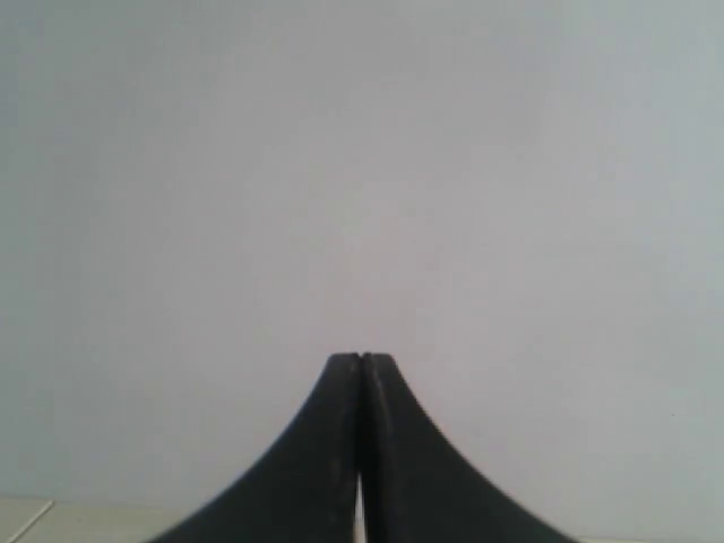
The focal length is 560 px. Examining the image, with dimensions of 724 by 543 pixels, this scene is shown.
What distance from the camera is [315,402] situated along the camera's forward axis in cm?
9.3

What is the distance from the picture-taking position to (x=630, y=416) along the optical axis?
67.9 cm

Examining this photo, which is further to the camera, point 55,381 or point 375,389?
point 55,381

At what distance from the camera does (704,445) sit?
684 mm

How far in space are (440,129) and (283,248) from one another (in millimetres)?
224

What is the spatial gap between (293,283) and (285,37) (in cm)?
27.2

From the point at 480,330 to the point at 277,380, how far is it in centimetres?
25.1

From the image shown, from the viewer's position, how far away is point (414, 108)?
61.2cm

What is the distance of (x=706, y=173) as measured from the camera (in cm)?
61.9

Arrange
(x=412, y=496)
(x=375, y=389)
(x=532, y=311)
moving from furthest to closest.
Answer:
(x=532, y=311), (x=375, y=389), (x=412, y=496)

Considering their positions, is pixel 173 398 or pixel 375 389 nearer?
pixel 375 389

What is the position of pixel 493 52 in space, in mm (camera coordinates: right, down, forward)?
(142, -205, 592)

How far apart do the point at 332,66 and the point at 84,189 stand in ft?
1.03

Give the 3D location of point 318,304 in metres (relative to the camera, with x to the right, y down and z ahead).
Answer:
(-0.049, 0.069, 0.659)

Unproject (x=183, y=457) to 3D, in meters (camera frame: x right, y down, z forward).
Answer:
(-0.217, 0.261, 0.693)

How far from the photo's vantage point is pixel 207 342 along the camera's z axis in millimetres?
668

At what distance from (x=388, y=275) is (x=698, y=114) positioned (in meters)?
0.38

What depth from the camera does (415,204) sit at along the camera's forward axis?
0.64 metres

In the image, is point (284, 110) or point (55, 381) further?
point (55, 381)

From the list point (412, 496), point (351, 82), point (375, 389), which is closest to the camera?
point (412, 496)

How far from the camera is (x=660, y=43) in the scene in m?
0.58

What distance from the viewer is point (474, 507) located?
2.57 inches

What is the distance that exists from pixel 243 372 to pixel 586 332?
0.41 m
